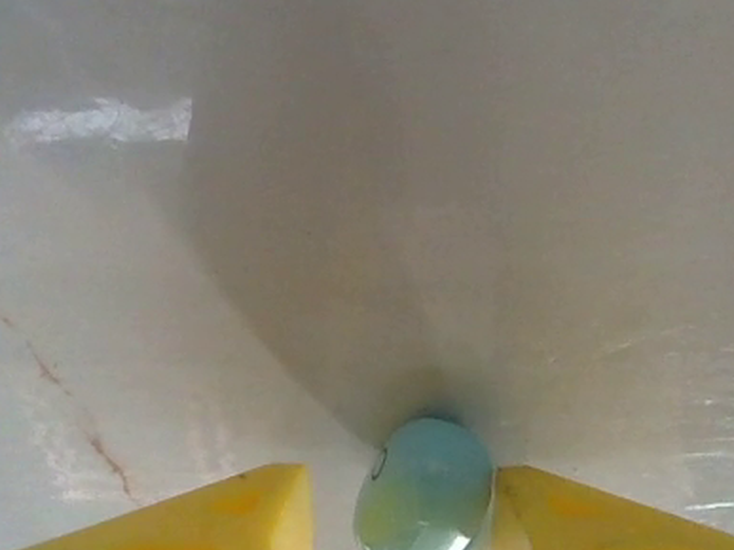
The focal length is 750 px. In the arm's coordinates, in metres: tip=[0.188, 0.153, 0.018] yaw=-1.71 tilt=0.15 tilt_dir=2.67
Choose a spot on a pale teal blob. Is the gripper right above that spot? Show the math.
Pale teal blob: at (427, 490)
Where the gripper would land: (403, 499)
Gap right in the image ~ 0.003 m
Gap up in the image ~ 0.007 m
Image right, in the arm's axes = (cos(yaw), sin(yaw)) = (cos(-1.71), sin(-1.71)) = (-0.139, -0.990)
Image up, in the arm's axes = (-sin(yaw), cos(yaw)) = (0.990, -0.139)
Move = gap right * image right + gap up * image up = 0.003 * (-0.139, -0.990) + 0.007 * (0.990, -0.139) = (0.007, -0.004) m
Goal = tip + move = (0.188, 0.153) + (0.007, -0.004) = (0.195, 0.149) m
Length of the move = sqrt(0.007**2 + (-0.004)**2) = 0.008 m
Lined up (within 0.02 m)? 0.008 < 0.02, so yes
